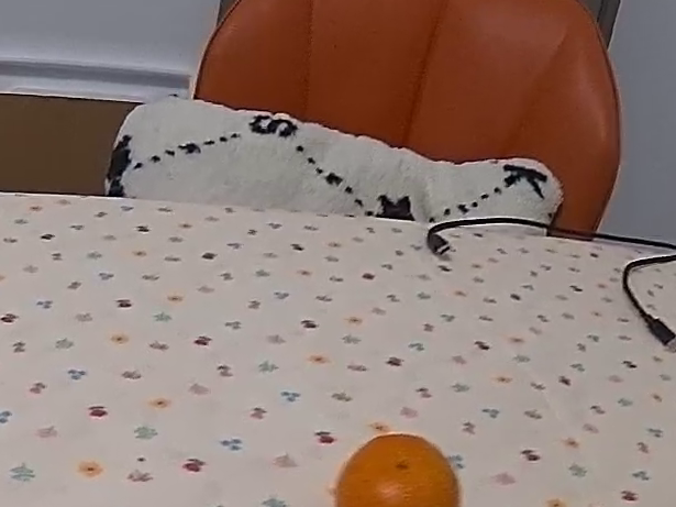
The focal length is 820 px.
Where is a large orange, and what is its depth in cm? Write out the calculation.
Pixel: (398, 496)
Opposite edges: (334, 500), (461, 500)
Apparent size = 461 - 334 = 127 px
Physical size ≈ 4.1 cm
Distance from the camera = focal length × physical size / apparent size = 820 × 4.1 / 127 = 26.5 cm
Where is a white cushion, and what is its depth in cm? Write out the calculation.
Pixel: (324, 163)
Opposite edges: (115, 144), (559, 184)
Apparent size = √((559 - 115)² + (184 - 144)²) = 446 px
Physical size ≈ 47.8 cm
Distance from the camera = focal length × physical size / apparent size = 820 × 47.8 / 446 = 87.9 cm
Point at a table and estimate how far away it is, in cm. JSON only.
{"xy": [82, 323], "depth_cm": 35.9}
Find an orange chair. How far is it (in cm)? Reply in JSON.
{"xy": [410, 58], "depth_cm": 92.4}
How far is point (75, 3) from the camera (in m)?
1.48
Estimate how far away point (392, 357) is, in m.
0.39
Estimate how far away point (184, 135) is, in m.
0.82
